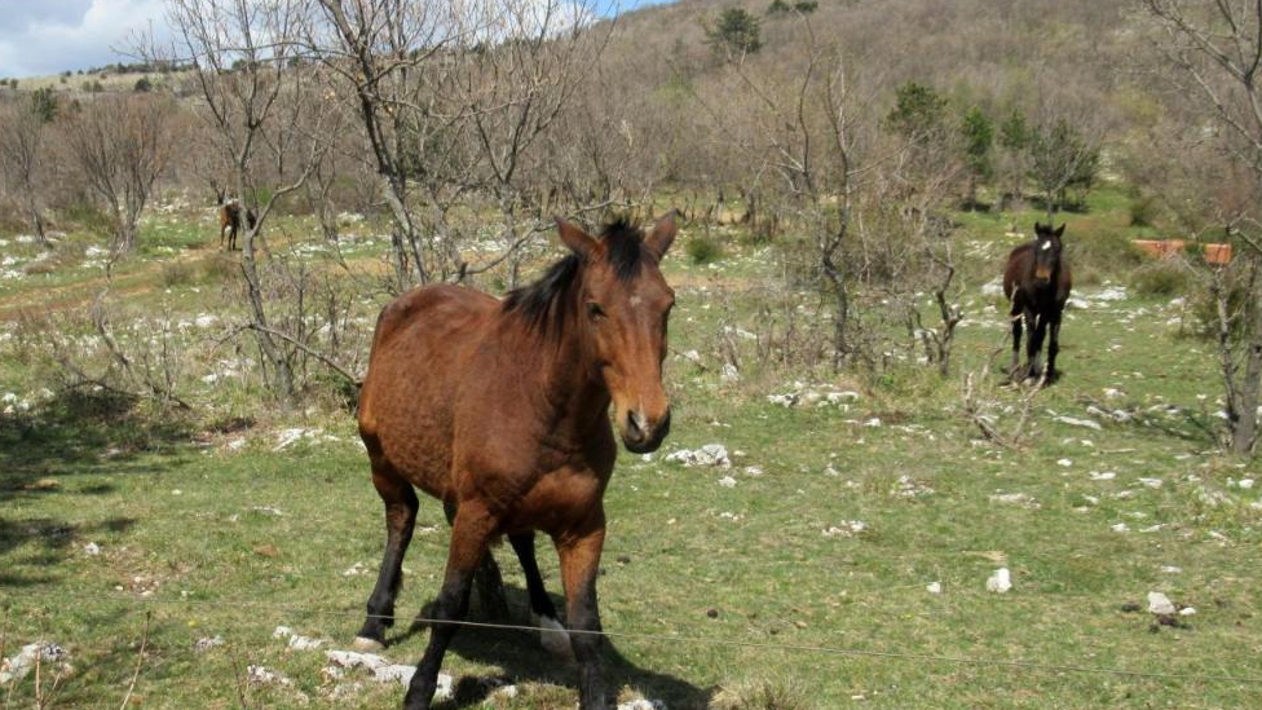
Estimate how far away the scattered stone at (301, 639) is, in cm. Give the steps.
Edge pixels: (273, 631), (322, 649)
Actual span ≈ 27.5 cm
Apparent span = sqrt((322 - 273)^2 + (649 - 631)^2) = 52 px
Focal length ≈ 1050 px
Distance from the camera = focal length * actual span / apparent span = 1050 * 27.5 / 52 = 555.3 cm
